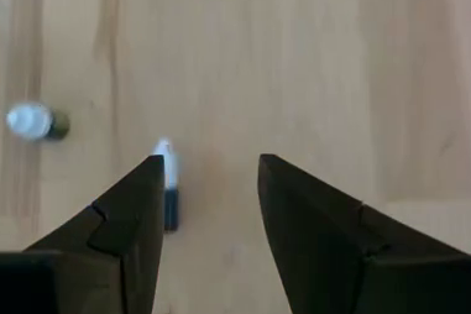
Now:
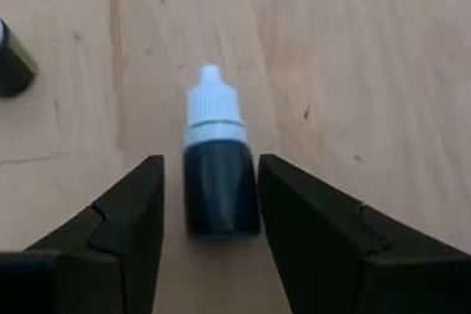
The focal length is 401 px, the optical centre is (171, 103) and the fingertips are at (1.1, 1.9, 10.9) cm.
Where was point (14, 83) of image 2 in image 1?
[57, 133]
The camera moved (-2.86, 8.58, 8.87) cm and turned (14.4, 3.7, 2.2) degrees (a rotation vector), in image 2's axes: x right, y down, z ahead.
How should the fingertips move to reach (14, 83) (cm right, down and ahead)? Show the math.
Same point in image 1: (57, 133)
Lens distortion: small
Without the rotation = (57, 133) rotated by (-14.4, -3.7, -2.2) degrees = (25, 246)
Disparity in y = 246 - 83 = 163 px
Pixels from centre = 246 - 103 = 143 px
Depth = (focal length × move down - pixels from centre × move ahead) / disparity = (401 × 8.58 - 143 × 8.87) / 163 = (3440.58 - 1268.41) / 163 = 2172.17 / 163 = 13.3 cm
Right of the camera = (x - centre x) × depth / focal length = (14 - 171) × 13.3 / 401 = -5.2 cm
Down from the camera = (y - centre y) × depth / focal length = (83 - 103) × 13.3 / 401 = -0.7 cm
Offset = (right, down, depth) - fingertips = (-5.2, -0.7, 13.3) - (1.1, 1.9, 10.9) = (-6.3, -2.6, 2.4) cm
Between the fingers? no
